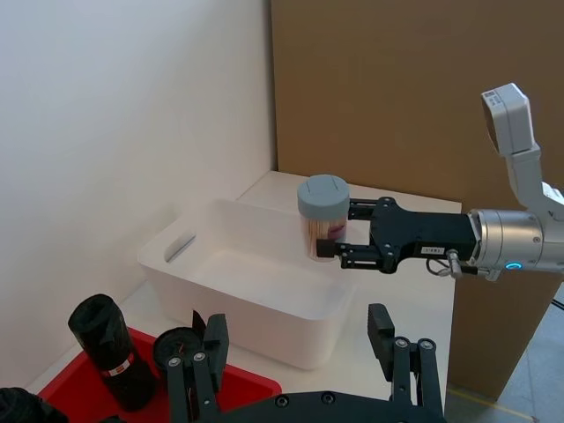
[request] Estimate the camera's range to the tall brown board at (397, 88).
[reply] The camera is 28.6 inches from the tall brown board at (397, 88).
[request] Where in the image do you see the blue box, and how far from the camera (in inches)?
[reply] No blue box in view, so I can't say.
